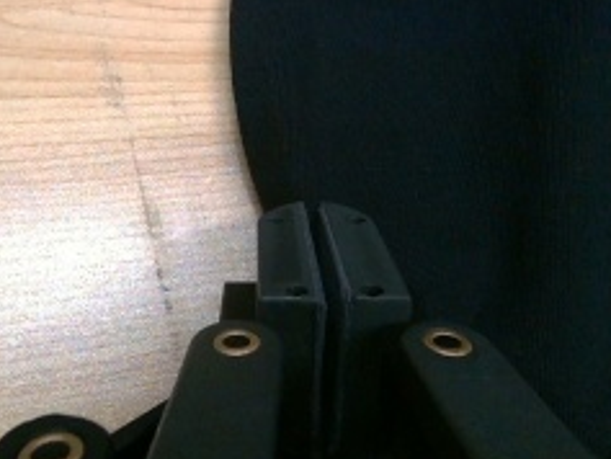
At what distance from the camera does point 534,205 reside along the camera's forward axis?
12.1 cm

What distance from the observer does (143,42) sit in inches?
5.41

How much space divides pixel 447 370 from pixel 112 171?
8.5 centimetres

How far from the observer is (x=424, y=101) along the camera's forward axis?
0.448 ft

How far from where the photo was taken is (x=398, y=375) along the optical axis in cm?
7.3

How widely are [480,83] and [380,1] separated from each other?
0.038 m

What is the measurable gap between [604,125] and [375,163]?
59mm

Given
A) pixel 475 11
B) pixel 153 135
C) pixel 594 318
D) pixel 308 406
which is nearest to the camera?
pixel 308 406

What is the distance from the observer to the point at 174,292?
11.2 cm

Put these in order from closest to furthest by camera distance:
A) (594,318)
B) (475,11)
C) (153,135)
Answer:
(594,318), (153,135), (475,11)

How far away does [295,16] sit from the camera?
14.4cm

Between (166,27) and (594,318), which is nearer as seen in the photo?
(594,318)

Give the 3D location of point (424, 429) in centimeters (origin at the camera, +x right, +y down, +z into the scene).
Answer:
(1.3, 2.3, 6.6)

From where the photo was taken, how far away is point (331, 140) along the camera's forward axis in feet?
0.397

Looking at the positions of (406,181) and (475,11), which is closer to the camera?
(406,181)

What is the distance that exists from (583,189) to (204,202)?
0.081 metres

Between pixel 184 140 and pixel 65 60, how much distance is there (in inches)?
1.46

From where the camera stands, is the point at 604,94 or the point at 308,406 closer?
the point at 308,406

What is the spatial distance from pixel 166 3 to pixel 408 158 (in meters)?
0.077

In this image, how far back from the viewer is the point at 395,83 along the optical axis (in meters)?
0.138

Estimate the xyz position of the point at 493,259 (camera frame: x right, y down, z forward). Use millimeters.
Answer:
(36, 6, 112)

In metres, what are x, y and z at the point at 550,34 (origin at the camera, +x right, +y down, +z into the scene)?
(0.066, -0.053, 0.155)

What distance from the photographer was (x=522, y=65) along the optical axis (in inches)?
5.87
